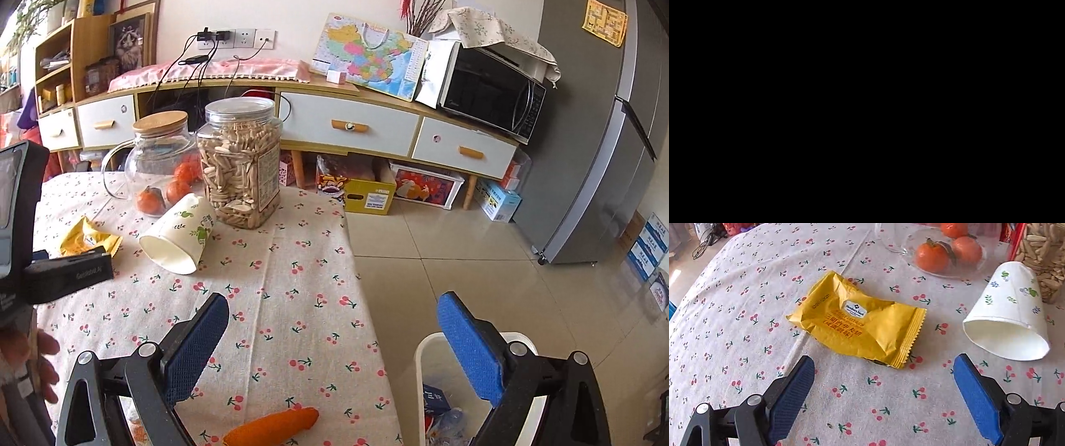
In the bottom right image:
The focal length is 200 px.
**the crumpled yellow snack wrapper at (x=859, y=322) how wide
Give it in millimeters. Answer in a sentence.**
The breadth of the crumpled yellow snack wrapper at (x=859, y=322) is about 62 mm.

**Estimate how far the cherry-print tablecloth at (x=875, y=417) lies from the crumpled yellow snack wrapper at (x=859, y=322) in the physical scene. Give it in millimeters. Answer in a sentence.**
The estimated distance from the cherry-print tablecloth at (x=875, y=417) to the crumpled yellow snack wrapper at (x=859, y=322) is 89 mm.

**Say the depth of the tipped-over white paper cup at (x=1009, y=314). Give it in millimeters. Answer in a sentence.**
The distance from the camera to the tipped-over white paper cup at (x=1009, y=314) is 136 mm.

